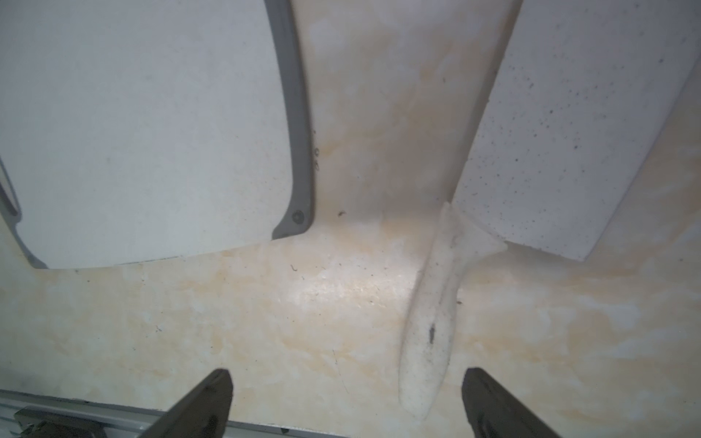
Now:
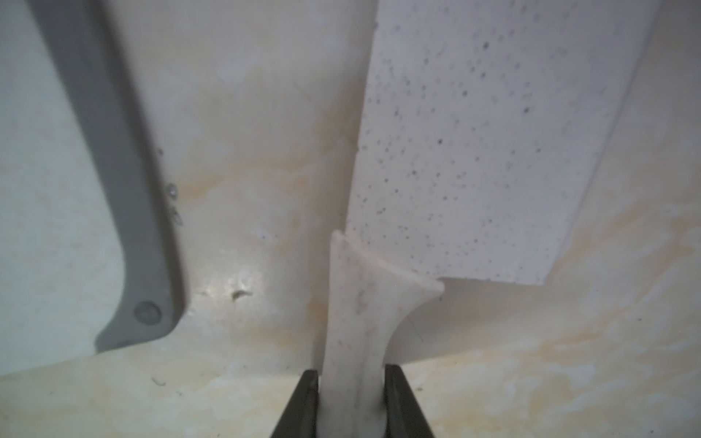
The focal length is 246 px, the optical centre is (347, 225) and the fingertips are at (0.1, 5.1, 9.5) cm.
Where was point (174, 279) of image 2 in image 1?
[312, 199]
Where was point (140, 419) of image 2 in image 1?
[282, 293]
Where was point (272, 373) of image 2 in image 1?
[355, 271]
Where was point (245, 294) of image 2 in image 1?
[345, 213]
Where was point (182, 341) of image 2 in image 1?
[309, 240]
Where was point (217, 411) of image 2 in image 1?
[321, 295]
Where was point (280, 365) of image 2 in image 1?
[360, 266]
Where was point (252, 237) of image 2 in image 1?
[352, 177]
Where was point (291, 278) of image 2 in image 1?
[370, 204]
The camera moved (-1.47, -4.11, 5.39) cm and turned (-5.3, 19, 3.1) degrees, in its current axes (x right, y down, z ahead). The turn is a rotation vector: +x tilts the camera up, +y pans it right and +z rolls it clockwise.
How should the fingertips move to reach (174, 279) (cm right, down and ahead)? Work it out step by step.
In image 1: (312, 199)
Lens distortion: small
With the camera's turn undone = (312, 199) rotated by (5.3, -19, -3.1) degrees = (218, 176)
Disparity in y = 176 − 279 = -103 px
Pixels from centre = 176 − 225 = -49 px
Depth = (focal length × move down − pixels from centre × move ahead) / disparity = (246 × (-4.11) − (-49) × 5.39) / (-103) = (-1011.06 − (-264.11)) / (-103) = -746.95 / (-103) = 7.3 cm
Right of the camera = (x − centre x) × depth / focal length = (174 − 347) × 7.3 / 246 = -5.1 cm
Down from the camera = (y − centre y) × depth / focal length = (279 − 225) × 7.3 / 246 = 1.6 cm
From the fingertips = (right, down, depth) − fingertips = (-5.1, 1.6, 7.3) − (0.1, 5.1, 9.5) = (-5.2, -3.5, -2.2) cm
If I closed now, would that point be between the fingertips? no
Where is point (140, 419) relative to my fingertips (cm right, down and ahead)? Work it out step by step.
In image 1: (282, 293)
Lens distortion: small
With the camera's turn undone = (282, 293) rotated by (5.3, -19, -3.1) degrees = (189, 284)
Disparity in y = 284 − 419 = -135 px
Pixels from centre = 284 − 225 = 59 px
Depth = (focal length × move down − pixels from centre × move ahead) / disparity = (246 × (-4.11) − 59 × 5.39) / (-135) = (-1011.06 − 318.01) / (-135) = -1329.07 / (-135) = 9.8 cm
Right of the camera ≈ -8.3 cm
Down from the camera ≈ 7.3 cm
From the fingertips = (right, down, depth) − fingertips = (-8.3, 7.3, 9.8) − (0.1, 5.1, 9.5) = (-8.4, 2.2, 0.3) cm
If I closed now, would that point be between the fingertips? no
